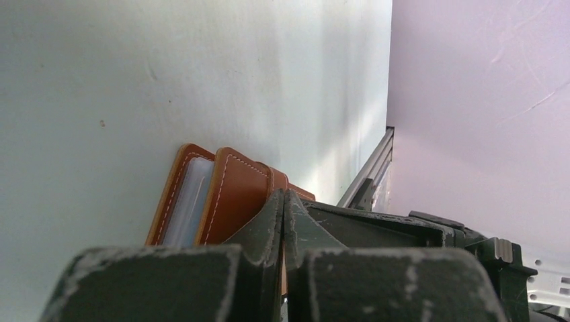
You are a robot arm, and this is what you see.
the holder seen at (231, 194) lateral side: left
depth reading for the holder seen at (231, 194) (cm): 12.2
